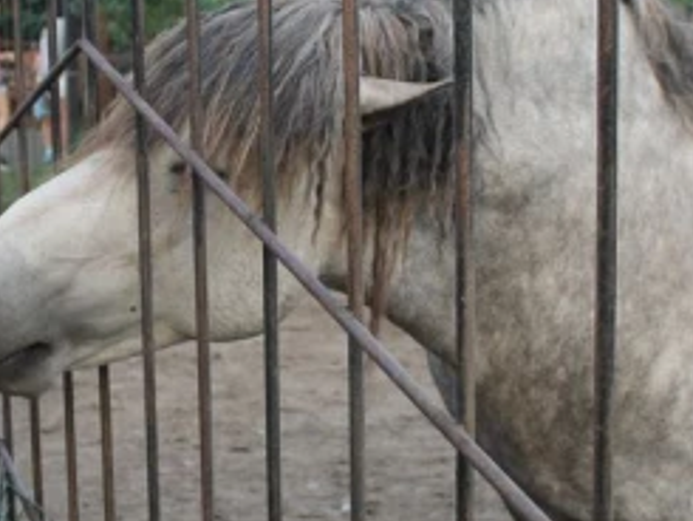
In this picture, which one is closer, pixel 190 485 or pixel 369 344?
pixel 369 344

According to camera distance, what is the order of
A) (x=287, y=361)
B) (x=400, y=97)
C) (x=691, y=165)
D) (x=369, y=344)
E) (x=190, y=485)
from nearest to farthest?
1. (x=369, y=344)
2. (x=400, y=97)
3. (x=691, y=165)
4. (x=190, y=485)
5. (x=287, y=361)

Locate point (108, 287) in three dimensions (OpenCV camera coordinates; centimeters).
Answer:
(-37, 4, 239)

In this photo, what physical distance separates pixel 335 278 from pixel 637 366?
50cm

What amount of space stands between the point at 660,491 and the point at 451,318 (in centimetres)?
42

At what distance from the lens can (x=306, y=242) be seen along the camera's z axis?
7.94ft

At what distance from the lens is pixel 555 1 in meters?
2.45

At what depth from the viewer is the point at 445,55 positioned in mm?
2360

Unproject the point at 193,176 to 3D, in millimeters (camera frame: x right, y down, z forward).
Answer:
(-200, -109, 2042)

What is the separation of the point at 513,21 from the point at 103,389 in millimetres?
847

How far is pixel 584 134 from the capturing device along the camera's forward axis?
2459 mm

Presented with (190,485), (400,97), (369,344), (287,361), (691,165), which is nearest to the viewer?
(369,344)

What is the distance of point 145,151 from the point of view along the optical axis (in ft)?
7.17

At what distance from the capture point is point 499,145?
95.5 inches

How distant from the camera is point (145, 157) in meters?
2.19

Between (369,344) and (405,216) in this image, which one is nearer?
(369,344)

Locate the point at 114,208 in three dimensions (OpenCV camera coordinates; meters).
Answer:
(-0.36, -0.08, 2.39)

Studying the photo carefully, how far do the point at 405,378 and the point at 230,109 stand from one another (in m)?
0.78

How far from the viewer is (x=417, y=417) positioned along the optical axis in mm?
6193

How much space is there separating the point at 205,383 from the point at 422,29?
664mm

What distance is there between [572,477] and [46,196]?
0.97 m

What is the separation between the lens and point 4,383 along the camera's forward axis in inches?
98.0

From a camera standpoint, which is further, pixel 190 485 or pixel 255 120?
pixel 190 485
